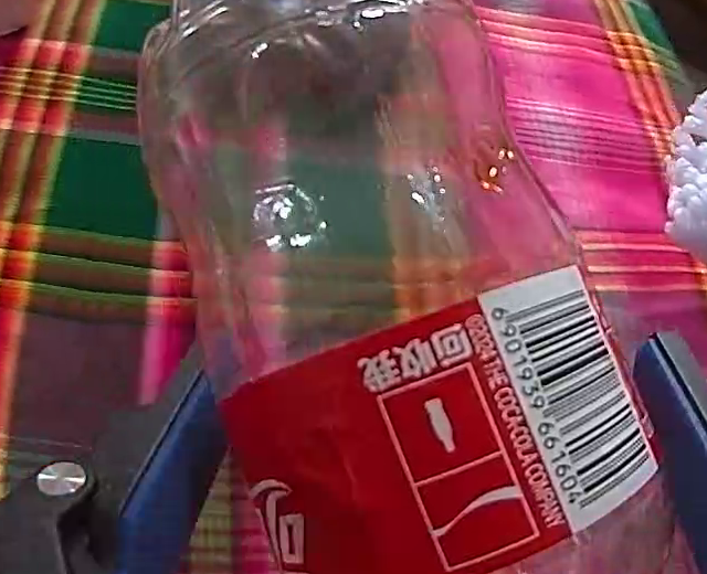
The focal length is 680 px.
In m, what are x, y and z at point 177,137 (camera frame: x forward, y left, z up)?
(0.088, 0.024, 0.019)

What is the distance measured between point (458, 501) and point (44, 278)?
154 mm

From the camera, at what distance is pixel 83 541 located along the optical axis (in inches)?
2.81

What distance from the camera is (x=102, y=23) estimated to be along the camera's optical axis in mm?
232

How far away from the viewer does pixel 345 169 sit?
0.264ft

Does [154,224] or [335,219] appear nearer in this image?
[335,219]

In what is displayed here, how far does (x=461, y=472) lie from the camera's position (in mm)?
72

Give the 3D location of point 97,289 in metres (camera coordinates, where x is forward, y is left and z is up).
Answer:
(0.189, 0.074, -0.003)

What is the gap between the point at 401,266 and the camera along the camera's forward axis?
77 millimetres

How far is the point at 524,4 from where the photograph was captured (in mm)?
307

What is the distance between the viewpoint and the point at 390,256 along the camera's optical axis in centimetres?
7.7

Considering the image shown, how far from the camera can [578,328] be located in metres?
0.08

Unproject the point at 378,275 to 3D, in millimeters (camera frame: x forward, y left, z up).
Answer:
(77, -3, 1)

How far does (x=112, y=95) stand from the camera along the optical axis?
0.721 ft

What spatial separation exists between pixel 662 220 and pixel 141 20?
22.5cm

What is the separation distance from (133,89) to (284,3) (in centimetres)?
15.7

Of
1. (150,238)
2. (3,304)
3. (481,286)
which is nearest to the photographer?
(481,286)

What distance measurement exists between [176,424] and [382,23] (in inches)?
2.31

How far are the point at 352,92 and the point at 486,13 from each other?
9.55 inches

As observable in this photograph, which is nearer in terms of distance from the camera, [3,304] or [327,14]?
[327,14]

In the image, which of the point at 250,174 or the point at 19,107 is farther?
the point at 19,107

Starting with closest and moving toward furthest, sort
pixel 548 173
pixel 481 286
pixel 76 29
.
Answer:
pixel 481 286 < pixel 76 29 < pixel 548 173

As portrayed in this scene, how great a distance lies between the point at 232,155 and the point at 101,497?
0.148 ft
